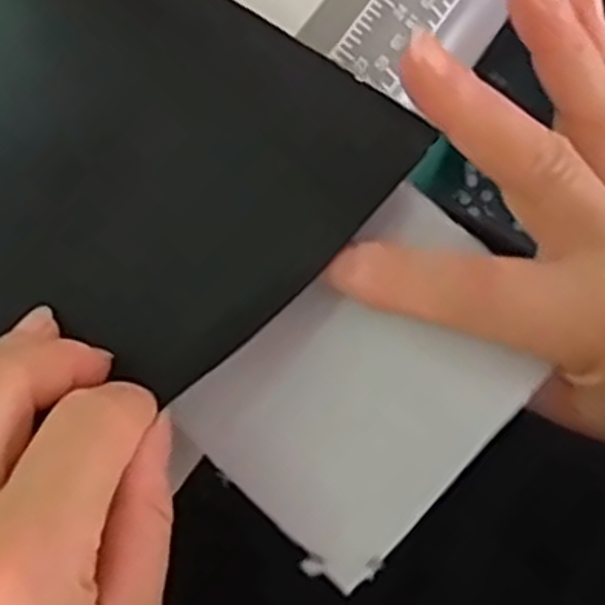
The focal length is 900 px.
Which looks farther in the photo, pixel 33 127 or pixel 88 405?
pixel 33 127

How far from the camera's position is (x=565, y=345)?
0.782 ft

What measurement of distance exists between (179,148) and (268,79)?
0.036 m

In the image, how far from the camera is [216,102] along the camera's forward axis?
0.283 meters

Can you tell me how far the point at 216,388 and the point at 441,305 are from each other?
67 mm

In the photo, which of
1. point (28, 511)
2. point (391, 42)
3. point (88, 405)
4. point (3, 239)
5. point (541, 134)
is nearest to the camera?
point (28, 511)

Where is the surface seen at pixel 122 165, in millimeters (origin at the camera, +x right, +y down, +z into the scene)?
(-56, -43, 279)

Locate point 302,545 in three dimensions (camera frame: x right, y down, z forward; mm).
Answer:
(0, 64, 241)

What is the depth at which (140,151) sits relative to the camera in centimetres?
28.0

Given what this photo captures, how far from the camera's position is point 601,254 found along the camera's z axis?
23.8cm

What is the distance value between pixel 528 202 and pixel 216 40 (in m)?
0.120

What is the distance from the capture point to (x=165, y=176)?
27.8cm

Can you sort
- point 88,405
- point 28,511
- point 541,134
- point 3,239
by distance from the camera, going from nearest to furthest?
1. point 28,511
2. point 88,405
3. point 541,134
4. point 3,239

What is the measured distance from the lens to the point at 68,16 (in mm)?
294

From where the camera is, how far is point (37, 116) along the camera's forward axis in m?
0.283

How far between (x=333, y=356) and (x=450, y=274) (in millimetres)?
40

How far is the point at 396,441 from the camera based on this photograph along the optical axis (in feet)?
0.793

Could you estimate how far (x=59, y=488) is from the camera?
0.629 feet

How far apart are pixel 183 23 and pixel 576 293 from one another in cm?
15.3

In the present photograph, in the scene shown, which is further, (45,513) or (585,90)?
(585,90)

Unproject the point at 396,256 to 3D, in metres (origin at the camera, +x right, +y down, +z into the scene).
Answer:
(0.026, -0.013, 0.247)

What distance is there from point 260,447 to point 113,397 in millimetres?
50

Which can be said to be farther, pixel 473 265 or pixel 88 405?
pixel 473 265
